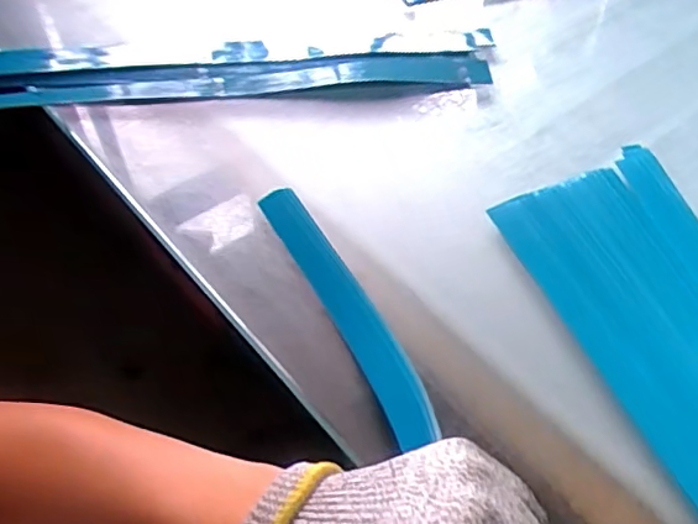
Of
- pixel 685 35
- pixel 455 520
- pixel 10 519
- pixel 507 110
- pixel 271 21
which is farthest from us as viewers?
pixel 271 21

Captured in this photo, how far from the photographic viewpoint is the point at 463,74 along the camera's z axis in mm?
554

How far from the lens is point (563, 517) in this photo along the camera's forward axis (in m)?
0.33

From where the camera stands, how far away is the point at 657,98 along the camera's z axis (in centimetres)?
54.2

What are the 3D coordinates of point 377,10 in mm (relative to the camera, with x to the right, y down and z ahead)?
(32, -279, 782)

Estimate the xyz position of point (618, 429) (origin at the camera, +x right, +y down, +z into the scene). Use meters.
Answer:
(0.146, 0.091, 0.376)

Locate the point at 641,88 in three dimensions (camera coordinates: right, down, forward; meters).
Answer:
(0.234, -0.139, 0.553)

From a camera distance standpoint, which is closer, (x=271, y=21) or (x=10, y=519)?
(x=10, y=519)

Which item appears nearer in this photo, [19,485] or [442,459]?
[442,459]

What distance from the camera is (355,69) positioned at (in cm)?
56.2

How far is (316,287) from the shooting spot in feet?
1.40

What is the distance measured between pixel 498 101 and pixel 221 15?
0.38 m

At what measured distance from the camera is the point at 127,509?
29.1 cm

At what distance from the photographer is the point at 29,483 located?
0.32 metres

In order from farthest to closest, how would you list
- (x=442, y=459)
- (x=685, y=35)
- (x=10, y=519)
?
(x=685, y=35), (x=10, y=519), (x=442, y=459)

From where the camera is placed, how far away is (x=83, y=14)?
74.1 centimetres

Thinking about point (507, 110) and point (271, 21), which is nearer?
point (507, 110)

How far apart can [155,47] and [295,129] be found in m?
0.34

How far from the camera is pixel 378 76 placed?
0.56m

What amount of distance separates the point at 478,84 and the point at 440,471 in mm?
386

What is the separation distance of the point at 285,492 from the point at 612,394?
0.688 ft

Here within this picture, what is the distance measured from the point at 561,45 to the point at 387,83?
164 mm

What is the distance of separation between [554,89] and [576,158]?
0.258 feet
